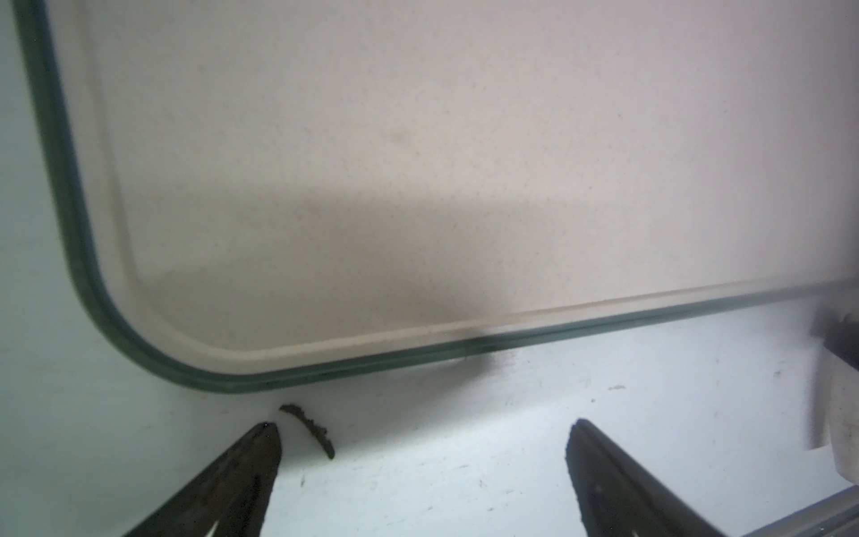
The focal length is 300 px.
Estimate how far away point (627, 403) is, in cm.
13.8
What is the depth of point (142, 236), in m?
0.079
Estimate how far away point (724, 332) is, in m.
0.149
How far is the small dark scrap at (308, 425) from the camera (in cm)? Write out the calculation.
Real size ≈ 2.3 cm
Endpoints: (287, 404), (335, 451)
Size in pixels = sqrt((335 - 287)^2 + (451 - 404)^2) = 67 px
Distance from the camera = focal length * real size / size in pixels = 300 * 2.3 / 67 = 10.3 cm
